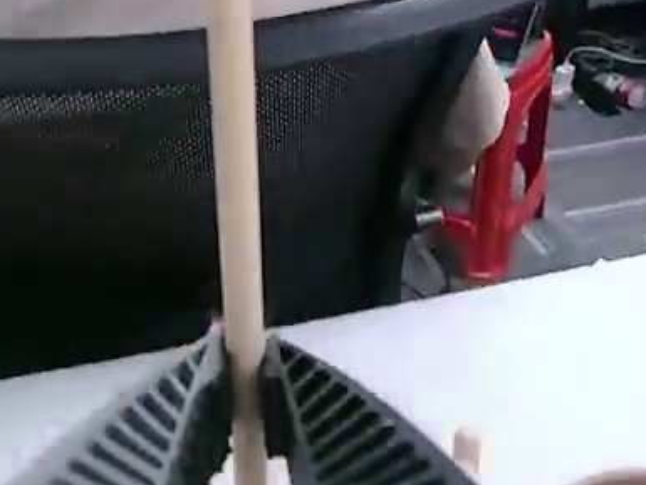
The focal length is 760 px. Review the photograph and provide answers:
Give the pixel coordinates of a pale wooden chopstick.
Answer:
[227,54]

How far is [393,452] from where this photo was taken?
0.098 metres

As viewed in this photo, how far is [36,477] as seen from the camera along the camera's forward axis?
9.0cm

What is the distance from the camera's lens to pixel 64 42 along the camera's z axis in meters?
0.396

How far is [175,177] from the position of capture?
479 mm

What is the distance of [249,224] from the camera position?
0.396 feet

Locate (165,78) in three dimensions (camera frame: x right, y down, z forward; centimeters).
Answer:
(-8.6, -8.9, 40.4)

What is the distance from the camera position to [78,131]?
434 millimetres

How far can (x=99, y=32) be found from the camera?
41.6cm

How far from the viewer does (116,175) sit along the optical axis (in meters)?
0.468

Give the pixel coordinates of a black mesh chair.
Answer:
(79, 172)

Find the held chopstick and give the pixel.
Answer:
(230, 104)
